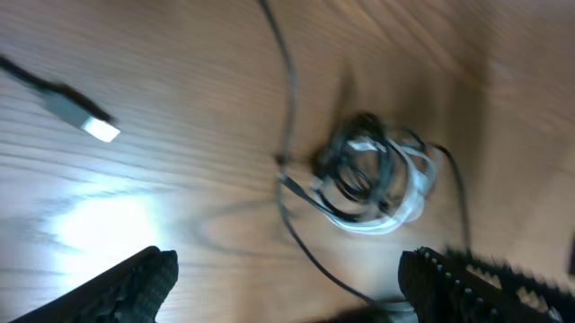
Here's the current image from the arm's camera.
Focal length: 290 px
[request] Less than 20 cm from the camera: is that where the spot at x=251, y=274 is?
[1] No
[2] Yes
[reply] 1
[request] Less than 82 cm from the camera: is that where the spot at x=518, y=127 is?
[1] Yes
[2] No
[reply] 1
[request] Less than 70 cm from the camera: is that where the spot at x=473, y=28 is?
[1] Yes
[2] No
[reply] 1
